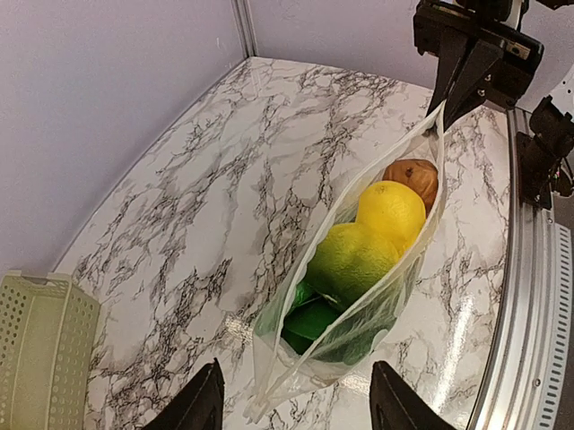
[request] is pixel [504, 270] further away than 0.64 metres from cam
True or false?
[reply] False
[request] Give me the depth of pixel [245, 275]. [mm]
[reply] About 414 millimetres
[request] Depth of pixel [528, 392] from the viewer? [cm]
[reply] About 26.6 centimetres
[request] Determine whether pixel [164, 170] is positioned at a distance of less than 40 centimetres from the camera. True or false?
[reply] False
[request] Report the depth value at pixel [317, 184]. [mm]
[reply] About 489 millimetres
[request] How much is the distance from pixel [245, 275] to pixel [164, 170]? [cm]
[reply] About 29.0 centimetres
